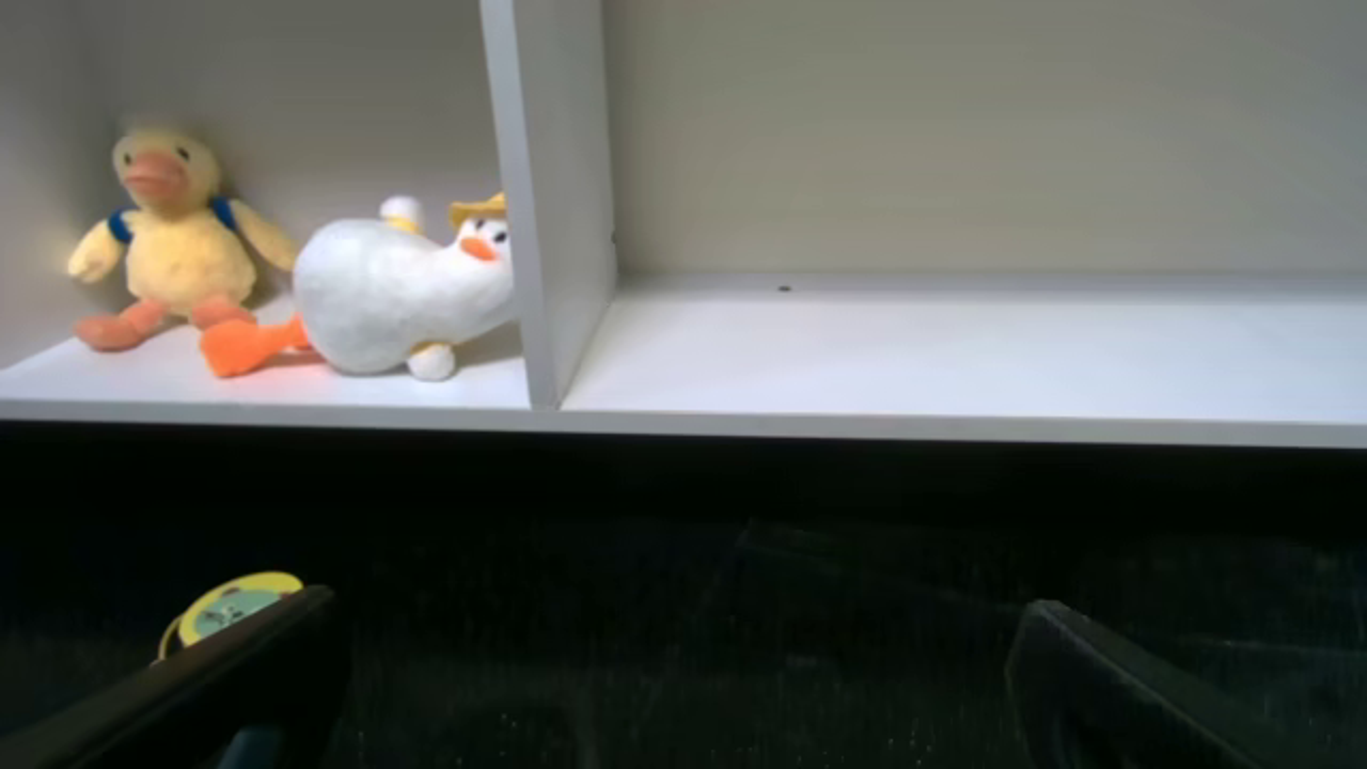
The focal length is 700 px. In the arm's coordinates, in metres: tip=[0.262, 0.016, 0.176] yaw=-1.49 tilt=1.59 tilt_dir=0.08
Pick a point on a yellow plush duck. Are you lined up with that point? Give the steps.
Yellow plush duck: at (159, 236)
Spot straight below the gripper: below the picture
Offset right in the picture ~ -0.307 m
Offset up in the picture ~ 0.316 m
Picture right, in the arm's axes = (cos(yaw), sin(yaw)) = (cos(-1.49), sin(-1.49)) = (0.081, -0.997)
Picture up, in the arm's axes = (-sin(yaw), cos(yaw)) = (0.997, 0.081)
Move = offset right * picture right + offset up * picture up = -0.307 * (0.081, -0.997) + 0.316 * (0.997, 0.081) = (0.290, 0.332) m
Target = tip + move = (0.262, 0.016) + (0.290, 0.332) = (0.552, 0.348) m
Distance to move = sqrt(0.290**2 + 0.332**2) = 0.441 m
Lined up (within 0.02 m)? 0.441 >= 0.02, so no
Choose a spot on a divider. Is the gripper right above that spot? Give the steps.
Divider: at (543, 203)
Spot straight below the gripper: below the picture
Offset right in the picture ~ -0.061 m
Offset up in the picture ~ 0.221 m
Picture right, in the arm's axes = (cos(yaw), sin(yaw)) = (cos(-1.49), sin(-1.49)) = (0.081, -0.997)
Picture up, in the arm's axes = (-sin(yaw), cos(yaw)) = (0.997, 0.081)
Move = offset right * picture right + offset up * picture up = -0.061 * (0.081, -0.997) + 0.221 * (0.997, 0.081) = (0.215, 0.079) m
Target = tip + move = (0.262, 0.016) + (0.215, 0.079) = (0.477, 0.095) m
Distance to move = sqrt(0.215**2 + 0.079**2) = 0.229 m
Lined up (within 0.02 m)? 0.229 >= 0.02, so no
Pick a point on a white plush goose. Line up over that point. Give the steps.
White plush goose: at (396, 289)
Spot straight below the gripper: below the picture
Offset right in the picture ~ -0.142 m
Offset up in the picture ~ 0.242 m
Picture right, in the arm's axes = (cos(yaw), sin(yaw)) = (cos(-1.49), sin(-1.49)) = (0.081, -0.997)
Picture up, in the arm's axes = (-sin(yaw), cos(yaw)) = (0.997, 0.081)
Move = offset right * picture right + offset up * picture up = -0.142 * (0.081, -0.997) + 0.242 * (0.997, 0.081) = (0.230, 0.161) m
Target = tip + move = (0.262, 0.016) + (0.230, 0.161) = (0.492, 0.177) m
Distance to move = sqrt(0.230**2 + 0.161**2) = 0.281 m
Lined up before moving (within 0.02 m)? 0.281 >= 0.02, so no
